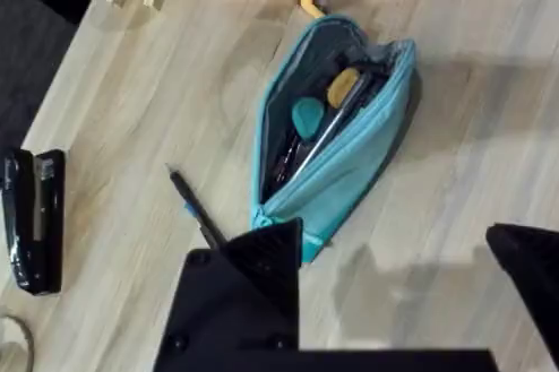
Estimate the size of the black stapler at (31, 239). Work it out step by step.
Actual size ≈ 16.5 cm
Opposite edges: (30, 292), (34, 156)
Size in pixels = √((34 − 30)² + (292 − 156)²) = 136 px
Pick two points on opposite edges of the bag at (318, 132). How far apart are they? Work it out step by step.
Actual size ≈ 11.9 cm
Opposite edges: (262, 105), (383, 163)
Size in pixels = √((383 − 262)² + (163 − 105)²) = 134 px
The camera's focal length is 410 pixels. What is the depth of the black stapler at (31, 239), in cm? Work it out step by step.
Depth = focal length × actual size / size in pixels = 410 × 16.5 / 136 = 49.7 cm
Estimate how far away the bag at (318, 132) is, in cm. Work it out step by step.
Depth = focal length × actual size / size in pixels = 410 × 11.9 / 134 = 36.4 cm
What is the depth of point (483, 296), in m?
0.35
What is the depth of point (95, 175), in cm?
52.1
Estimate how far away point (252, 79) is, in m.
0.47
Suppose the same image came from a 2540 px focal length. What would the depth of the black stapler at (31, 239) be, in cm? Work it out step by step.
Depth = focal length × actual size / size in pixels = 2540 × 16.5 / 136 = 308.2 cm
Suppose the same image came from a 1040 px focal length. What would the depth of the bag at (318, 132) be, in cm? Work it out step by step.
Depth = focal length × actual size / size in pixels = 1040 × 11.9 / 134 = 92.4 cm
